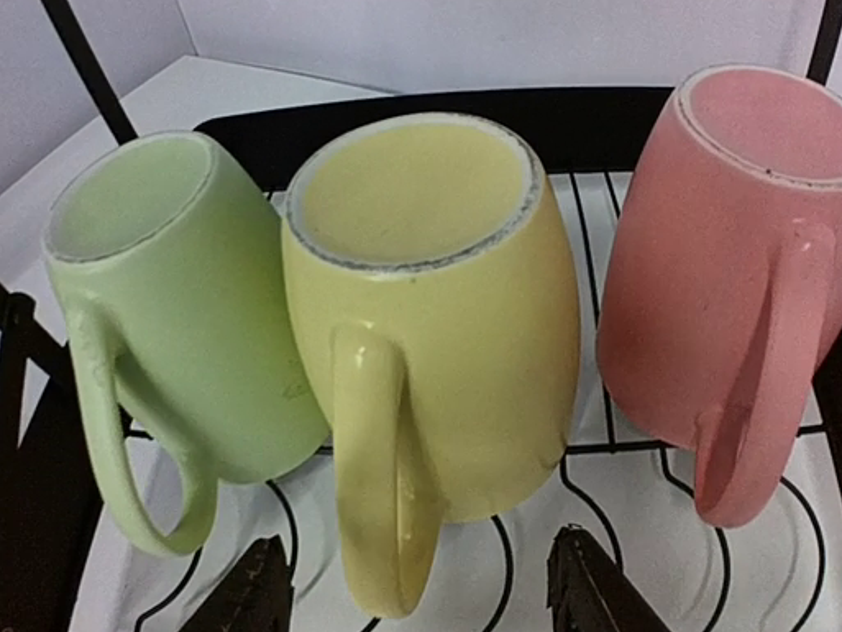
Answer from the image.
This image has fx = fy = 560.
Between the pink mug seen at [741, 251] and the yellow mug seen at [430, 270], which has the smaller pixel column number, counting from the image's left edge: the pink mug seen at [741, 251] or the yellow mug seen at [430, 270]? The yellow mug.
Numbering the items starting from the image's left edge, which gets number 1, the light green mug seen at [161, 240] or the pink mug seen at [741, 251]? The light green mug.
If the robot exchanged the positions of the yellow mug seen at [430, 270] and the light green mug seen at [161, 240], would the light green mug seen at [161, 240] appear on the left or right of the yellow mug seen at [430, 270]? Right.
